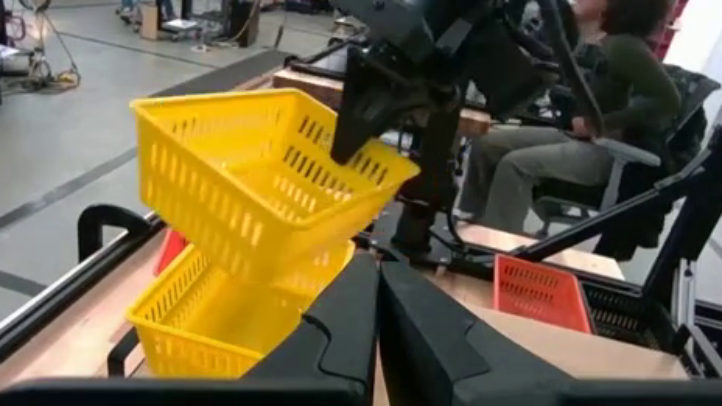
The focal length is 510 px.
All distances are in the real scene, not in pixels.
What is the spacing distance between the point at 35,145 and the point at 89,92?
107.9cm

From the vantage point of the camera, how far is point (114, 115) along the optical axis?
11.479 ft

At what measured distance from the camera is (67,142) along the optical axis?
9.823 ft

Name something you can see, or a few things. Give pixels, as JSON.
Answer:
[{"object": "lifted yellow basket", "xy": [265, 171]}]

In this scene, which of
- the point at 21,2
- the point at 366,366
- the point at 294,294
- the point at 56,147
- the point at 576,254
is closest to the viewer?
the point at 366,366

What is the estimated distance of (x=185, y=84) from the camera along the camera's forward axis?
14.378 ft

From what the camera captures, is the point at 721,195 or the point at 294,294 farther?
the point at 721,195

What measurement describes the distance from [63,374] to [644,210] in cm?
73.6

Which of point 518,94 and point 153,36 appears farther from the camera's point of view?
point 153,36

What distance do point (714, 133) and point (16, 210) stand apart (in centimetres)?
262.4

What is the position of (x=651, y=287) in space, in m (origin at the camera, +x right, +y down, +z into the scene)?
(0.416, 0.121, 0.742)

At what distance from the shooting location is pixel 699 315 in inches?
30.59

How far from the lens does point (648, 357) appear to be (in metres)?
0.45

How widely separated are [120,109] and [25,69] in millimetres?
978

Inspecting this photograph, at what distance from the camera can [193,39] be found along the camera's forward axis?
570.4cm

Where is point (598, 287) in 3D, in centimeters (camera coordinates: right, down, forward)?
(35.4, 12.5, 77.1)

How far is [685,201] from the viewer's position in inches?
28.93

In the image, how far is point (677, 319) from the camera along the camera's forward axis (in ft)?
2.22
